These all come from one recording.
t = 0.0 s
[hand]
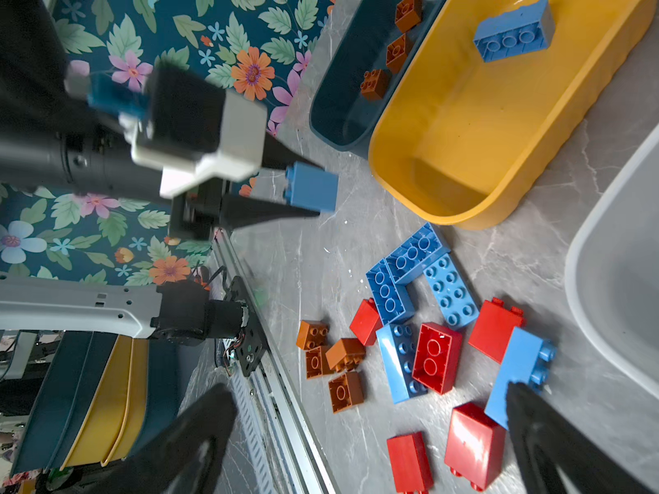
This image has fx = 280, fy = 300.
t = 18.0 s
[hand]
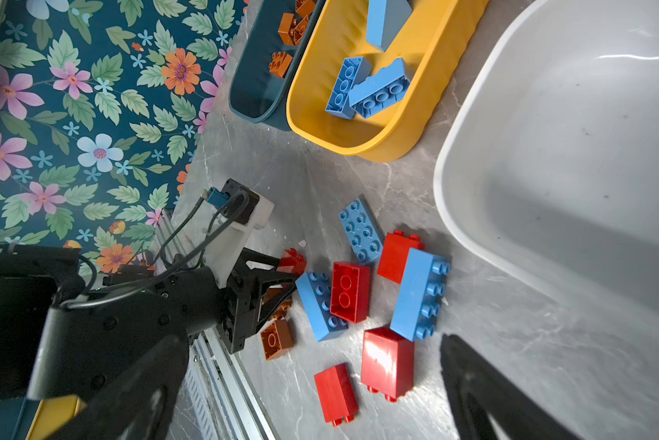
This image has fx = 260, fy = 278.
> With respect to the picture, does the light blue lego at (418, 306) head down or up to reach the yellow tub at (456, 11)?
Up.
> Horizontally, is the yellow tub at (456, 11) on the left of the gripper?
No.
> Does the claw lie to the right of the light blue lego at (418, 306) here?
No.
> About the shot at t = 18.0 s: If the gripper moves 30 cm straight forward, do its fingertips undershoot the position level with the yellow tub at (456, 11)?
No.
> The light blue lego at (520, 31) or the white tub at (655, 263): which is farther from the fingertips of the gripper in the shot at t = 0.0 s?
The light blue lego.
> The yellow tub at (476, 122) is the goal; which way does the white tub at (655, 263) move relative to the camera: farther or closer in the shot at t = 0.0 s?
Farther.
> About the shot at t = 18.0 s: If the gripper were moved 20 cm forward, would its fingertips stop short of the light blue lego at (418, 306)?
No.
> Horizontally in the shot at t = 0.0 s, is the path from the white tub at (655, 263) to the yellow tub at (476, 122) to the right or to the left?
Left.
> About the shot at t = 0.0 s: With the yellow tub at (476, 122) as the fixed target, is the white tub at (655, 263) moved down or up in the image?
Up.
